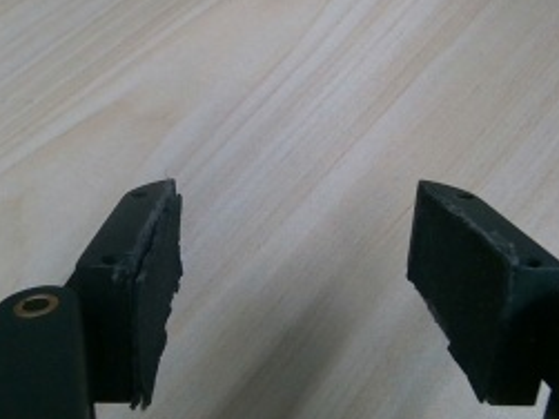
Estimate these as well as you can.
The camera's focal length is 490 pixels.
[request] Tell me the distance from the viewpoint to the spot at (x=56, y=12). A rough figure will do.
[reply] 17 cm.
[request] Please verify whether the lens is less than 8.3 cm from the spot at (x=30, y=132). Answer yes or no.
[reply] No.
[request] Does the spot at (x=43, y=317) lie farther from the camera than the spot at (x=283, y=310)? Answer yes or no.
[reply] No.
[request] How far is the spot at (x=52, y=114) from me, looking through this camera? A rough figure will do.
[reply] 16 cm.
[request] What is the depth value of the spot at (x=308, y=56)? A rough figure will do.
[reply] 17 cm.
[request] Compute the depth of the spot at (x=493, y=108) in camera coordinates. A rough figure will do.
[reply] 16 cm.
